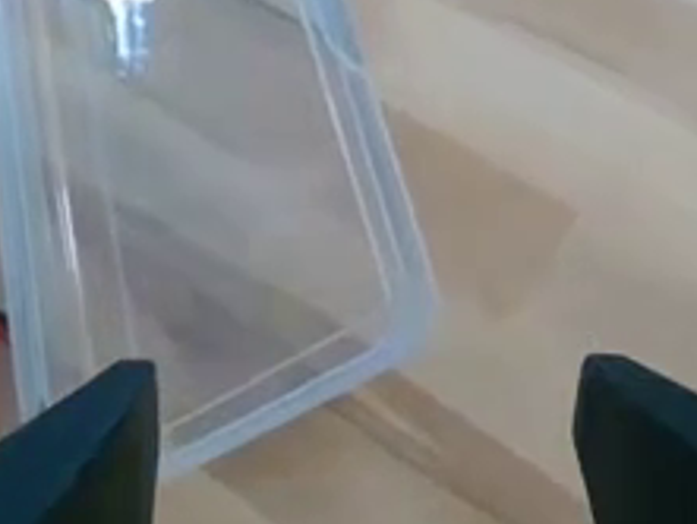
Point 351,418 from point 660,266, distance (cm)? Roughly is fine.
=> Approximately 11 cm.
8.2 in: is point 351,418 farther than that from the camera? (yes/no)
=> yes
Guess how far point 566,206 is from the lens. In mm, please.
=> Depth: 332 mm.
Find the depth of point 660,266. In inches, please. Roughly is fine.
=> Approximately 13 in.
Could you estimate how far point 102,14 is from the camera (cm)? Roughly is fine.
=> Somewhere near 39 cm.
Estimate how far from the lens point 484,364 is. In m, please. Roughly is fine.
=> Maybe 0.31 m.
